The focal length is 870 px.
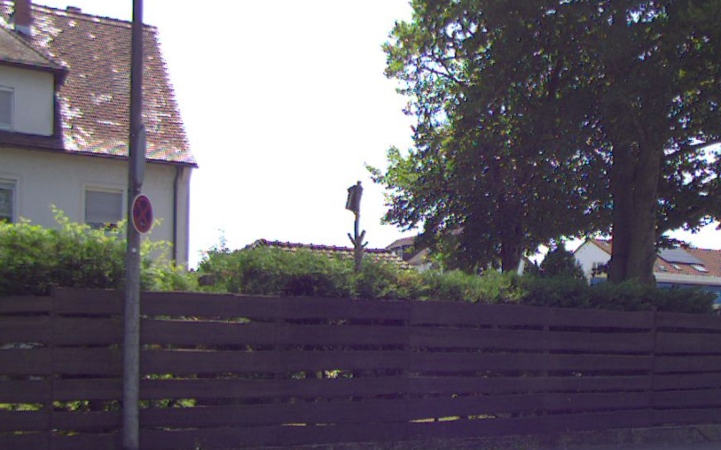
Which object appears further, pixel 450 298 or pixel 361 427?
pixel 450 298

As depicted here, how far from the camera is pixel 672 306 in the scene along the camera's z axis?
13065 mm

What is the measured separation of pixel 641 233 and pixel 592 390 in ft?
20.6

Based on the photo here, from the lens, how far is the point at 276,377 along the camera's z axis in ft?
32.2

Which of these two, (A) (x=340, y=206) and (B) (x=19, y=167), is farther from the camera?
(B) (x=19, y=167)

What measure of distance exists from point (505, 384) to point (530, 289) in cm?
136

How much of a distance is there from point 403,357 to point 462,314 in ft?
3.33

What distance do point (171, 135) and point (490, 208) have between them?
41.6 feet

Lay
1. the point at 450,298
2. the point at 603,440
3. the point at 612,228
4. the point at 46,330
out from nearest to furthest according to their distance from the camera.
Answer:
the point at 46,330 < the point at 450,298 < the point at 603,440 < the point at 612,228

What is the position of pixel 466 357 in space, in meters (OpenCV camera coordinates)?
(1.36, 1.63, 11.03)

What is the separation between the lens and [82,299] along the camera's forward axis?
9.10 meters

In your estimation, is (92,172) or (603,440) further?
(92,172)

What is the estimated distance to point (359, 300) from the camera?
1040cm

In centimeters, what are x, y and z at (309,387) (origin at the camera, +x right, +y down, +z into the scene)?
(-57, 180, 998)

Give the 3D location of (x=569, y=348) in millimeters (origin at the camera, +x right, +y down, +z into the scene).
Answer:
(3022, 1706, 12294)

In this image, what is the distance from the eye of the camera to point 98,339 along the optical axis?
9055mm

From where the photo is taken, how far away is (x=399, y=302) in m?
10.7

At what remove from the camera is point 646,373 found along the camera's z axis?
12400 mm

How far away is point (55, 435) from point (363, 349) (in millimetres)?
3535

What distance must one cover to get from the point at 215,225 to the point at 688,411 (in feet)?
26.7

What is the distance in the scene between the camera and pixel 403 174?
73.3 feet

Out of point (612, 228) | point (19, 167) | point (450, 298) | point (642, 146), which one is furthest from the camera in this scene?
point (19, 167)

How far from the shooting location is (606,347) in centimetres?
1204
